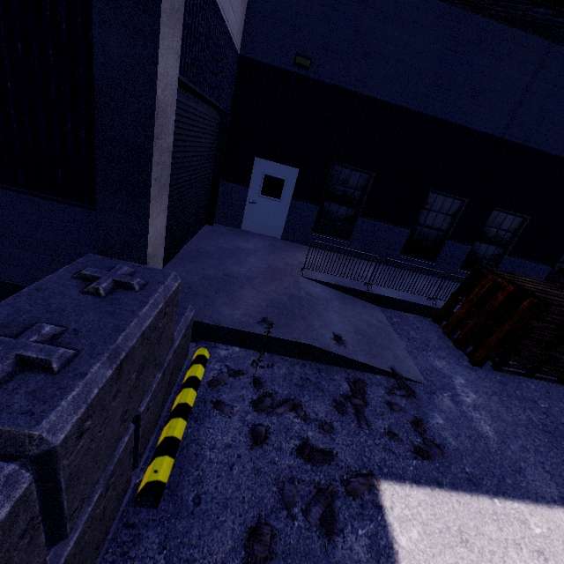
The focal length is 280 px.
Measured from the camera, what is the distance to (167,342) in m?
3.05

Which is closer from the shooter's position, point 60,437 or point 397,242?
point 60,437

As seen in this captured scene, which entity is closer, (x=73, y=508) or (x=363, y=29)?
(x=73, y=508)

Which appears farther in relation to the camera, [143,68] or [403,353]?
[403,353]

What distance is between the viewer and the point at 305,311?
6035 mm

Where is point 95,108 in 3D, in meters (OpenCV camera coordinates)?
(-2.19, -2.04, 3.32)

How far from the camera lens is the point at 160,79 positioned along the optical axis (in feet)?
10.8

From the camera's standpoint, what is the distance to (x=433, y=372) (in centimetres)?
589

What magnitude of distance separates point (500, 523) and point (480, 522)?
11.0 inches

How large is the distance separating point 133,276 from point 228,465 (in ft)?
7.68

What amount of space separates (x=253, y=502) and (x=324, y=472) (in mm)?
941

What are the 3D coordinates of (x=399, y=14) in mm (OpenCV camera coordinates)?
(3225, -7332, 7730)

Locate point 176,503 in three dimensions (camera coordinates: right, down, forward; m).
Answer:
(-1.03, 2.17, 2.76)

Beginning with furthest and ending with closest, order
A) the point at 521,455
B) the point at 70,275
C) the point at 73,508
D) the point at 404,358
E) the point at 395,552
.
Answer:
the point at 404,358 → the point at 521,455 → the point at 395,552 → the point at 70,275 → the point at 73,508

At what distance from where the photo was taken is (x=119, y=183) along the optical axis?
12.0 feet

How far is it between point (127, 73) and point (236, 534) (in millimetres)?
4935

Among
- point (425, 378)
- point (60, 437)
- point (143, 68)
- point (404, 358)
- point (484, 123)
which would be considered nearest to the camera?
point (60, 437)

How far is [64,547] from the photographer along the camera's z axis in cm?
172

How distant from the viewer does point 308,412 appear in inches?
163

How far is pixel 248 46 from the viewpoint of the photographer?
26.2 ft

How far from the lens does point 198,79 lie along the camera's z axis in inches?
203

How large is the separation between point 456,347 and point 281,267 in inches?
194

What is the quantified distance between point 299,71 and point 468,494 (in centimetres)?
1019
